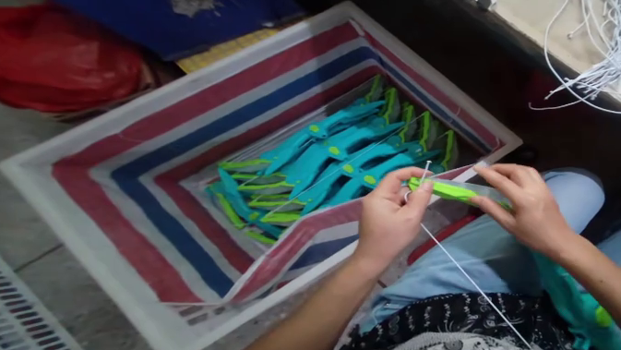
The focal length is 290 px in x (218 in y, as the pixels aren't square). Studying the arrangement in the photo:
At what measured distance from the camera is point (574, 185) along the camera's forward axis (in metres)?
0.32

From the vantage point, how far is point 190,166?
115.6cm

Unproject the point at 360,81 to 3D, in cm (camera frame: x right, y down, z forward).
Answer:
(14.0, -39.2, 98.1)

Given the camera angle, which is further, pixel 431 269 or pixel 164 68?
pixel 164 68

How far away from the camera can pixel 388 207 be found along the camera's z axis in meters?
0.28

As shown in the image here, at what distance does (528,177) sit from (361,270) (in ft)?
0.67

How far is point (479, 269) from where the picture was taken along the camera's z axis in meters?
0.34

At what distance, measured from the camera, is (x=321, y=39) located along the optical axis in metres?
0.79

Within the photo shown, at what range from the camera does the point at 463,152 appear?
854 millimetres

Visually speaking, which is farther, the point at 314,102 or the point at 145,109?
the point at 314,102

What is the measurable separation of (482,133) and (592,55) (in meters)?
0.36

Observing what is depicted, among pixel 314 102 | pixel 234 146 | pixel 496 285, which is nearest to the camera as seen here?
pixel 496 285

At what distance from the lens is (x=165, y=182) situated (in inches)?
46.16

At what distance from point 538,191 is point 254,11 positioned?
3.051 ft

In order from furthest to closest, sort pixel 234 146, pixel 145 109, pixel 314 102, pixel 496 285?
1. pixel 234 146
2. pixel 314 102
3. pixel 145 109
4. pixel 496 285

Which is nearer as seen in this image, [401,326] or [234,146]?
[401,326]

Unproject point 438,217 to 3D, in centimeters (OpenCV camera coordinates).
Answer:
(38.0, 19.4, 91.8)

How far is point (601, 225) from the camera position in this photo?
0.35 m

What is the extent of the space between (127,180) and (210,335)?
0.57 meters

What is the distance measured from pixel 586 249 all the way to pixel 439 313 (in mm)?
205

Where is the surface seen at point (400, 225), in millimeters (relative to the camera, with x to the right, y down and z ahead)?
(73, 62, 270)

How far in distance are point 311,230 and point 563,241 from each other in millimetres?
644

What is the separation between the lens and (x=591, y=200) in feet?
0.97
